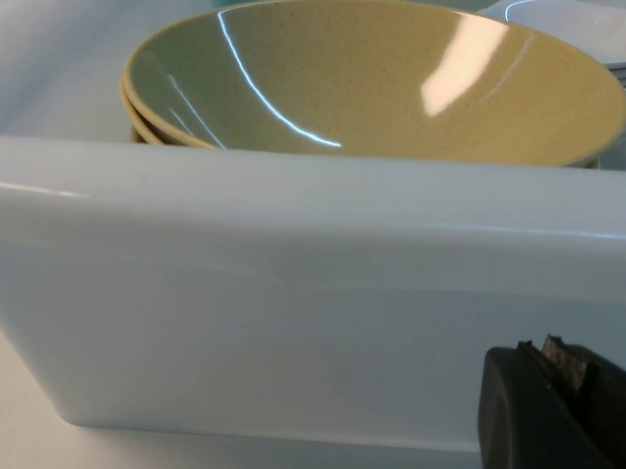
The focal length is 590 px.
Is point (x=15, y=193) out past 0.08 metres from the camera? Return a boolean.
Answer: true
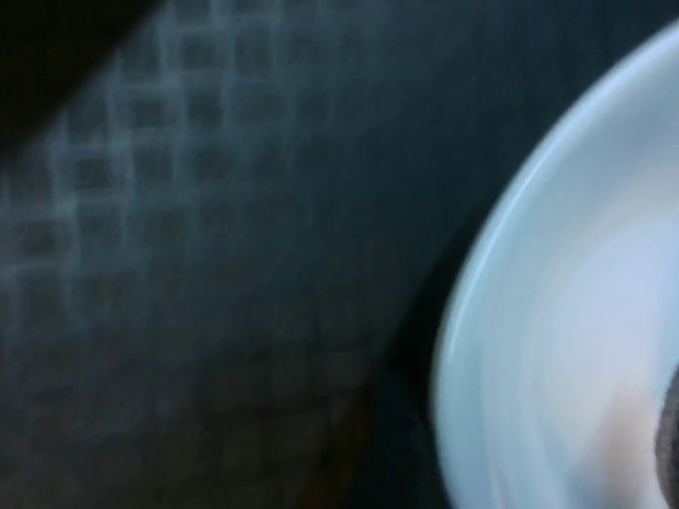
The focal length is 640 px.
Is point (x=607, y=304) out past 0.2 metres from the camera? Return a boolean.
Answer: false
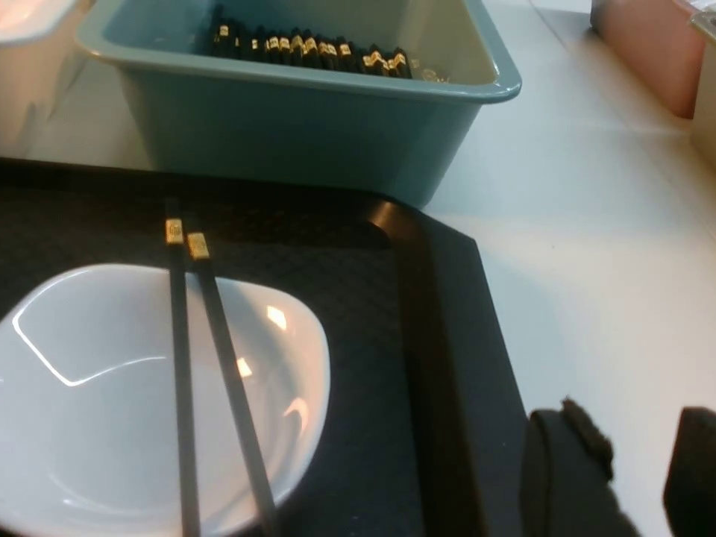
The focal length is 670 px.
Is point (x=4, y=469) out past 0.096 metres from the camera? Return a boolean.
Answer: true
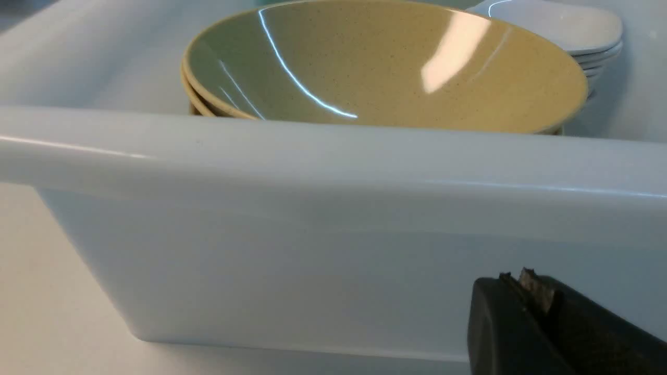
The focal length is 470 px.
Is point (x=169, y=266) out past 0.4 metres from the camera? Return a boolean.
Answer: false
